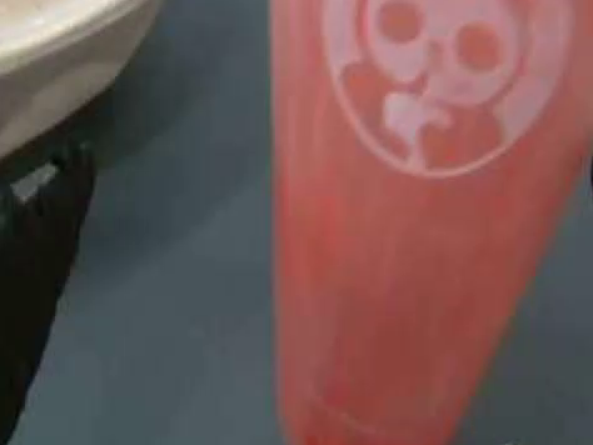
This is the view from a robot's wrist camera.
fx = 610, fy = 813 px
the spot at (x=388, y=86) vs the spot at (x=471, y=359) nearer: the spot at (x=388, y=86)
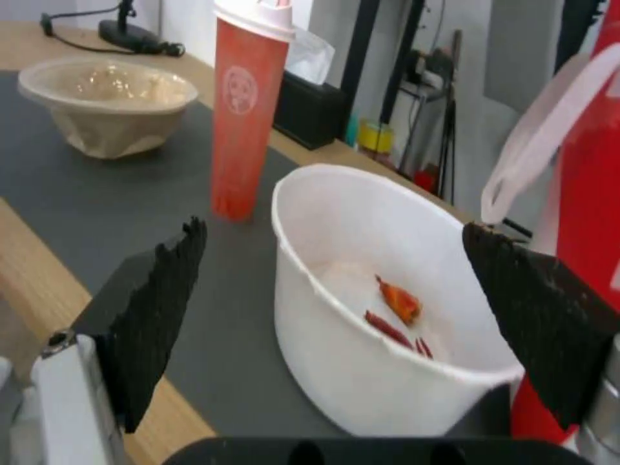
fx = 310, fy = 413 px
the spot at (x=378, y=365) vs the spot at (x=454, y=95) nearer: the spot at (x=378, y=365)
